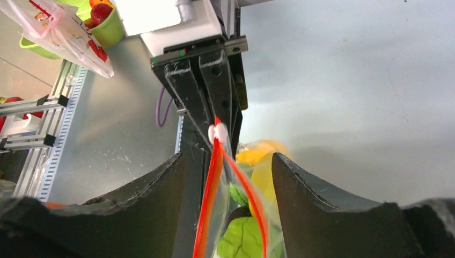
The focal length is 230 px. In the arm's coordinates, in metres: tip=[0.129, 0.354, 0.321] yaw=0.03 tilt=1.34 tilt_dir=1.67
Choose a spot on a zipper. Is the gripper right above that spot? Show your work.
Zipper: pixel (206, 204)
Where the gripper would land: (272, 209)
Offset right in the picture ≈ -0.028 m
Offset up in the picture ≈ -0.024 m (as if seen from straight overhead; perspective puts the point's pixel above the landing spot)
Picture right, in the arm's axes = (cos(yaw), sin(yaw)) = (cos(0.03), sin(0.03)) = (1.000, 0.030)
Picture up, in the arm's axes = (-sin(yaw), cos(yaw)) = (-0.030, 1.000)
Move = offset right × picture right + offset up × picture up = -0.028 × (1.000, 0.030) + (-0.024) × (-0.030, 1.000) = (-0.027, -0.025) m
Target = tip + move = (0.129, 0.354) + (-0.027, -0.025) = (0.102, 0.329) m
Distance to move = √((-0.027)² + (-0.025)²) = 0.037 m
Lined up (within 0.02 m)? 0.037 ≥ 0.02, so no
